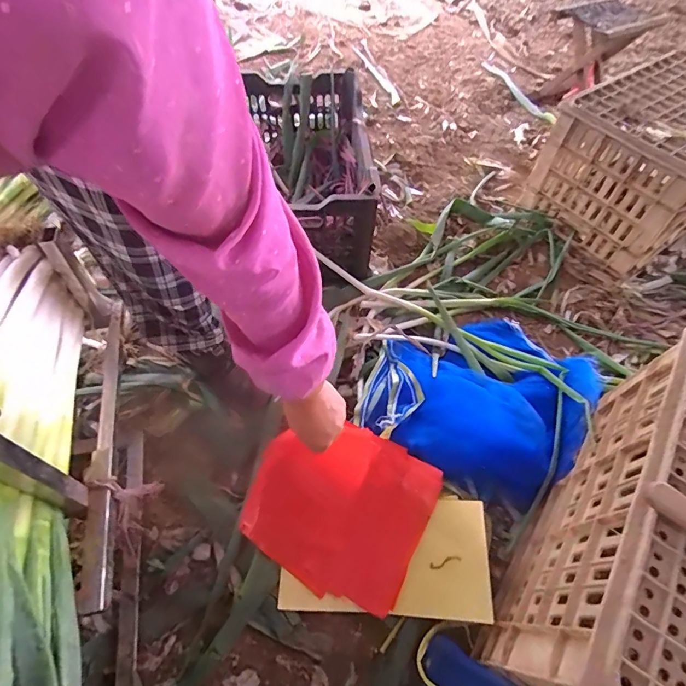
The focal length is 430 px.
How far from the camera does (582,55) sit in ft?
4.356

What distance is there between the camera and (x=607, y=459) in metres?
0.597

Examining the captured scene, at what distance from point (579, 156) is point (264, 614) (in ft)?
3.537

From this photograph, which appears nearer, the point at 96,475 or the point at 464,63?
the point at 96,475

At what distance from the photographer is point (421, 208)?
1141 millimetres

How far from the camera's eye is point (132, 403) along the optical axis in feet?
2.558

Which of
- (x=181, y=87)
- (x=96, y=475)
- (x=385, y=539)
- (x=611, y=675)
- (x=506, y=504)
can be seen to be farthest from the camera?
(x=506, y=504)

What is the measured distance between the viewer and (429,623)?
2.060ft

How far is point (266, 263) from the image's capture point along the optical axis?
330 mm

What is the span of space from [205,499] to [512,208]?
981mm

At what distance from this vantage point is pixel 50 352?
60.4 centimetres

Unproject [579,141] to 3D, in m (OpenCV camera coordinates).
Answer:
(0.509, -0.433, 0.918)

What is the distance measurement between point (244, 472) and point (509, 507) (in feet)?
1.514

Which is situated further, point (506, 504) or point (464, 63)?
point (464, 63)

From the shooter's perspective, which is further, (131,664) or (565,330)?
(565,330)

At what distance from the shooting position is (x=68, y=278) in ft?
2.169

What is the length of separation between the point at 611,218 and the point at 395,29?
139.1 centimetres

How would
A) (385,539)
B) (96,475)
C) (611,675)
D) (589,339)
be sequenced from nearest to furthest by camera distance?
1. (611,675)
2. (96,475)
3. (385,539)
4. (589,339)

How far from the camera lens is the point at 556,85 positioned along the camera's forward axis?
1454 millimetres

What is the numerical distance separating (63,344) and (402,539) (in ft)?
1.934

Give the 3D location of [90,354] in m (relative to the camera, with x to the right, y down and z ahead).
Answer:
(-0.503, 0.022, 0.848)

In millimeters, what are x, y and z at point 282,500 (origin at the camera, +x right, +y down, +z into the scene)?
(-97, 254, 686)

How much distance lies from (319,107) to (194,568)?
1.049 m
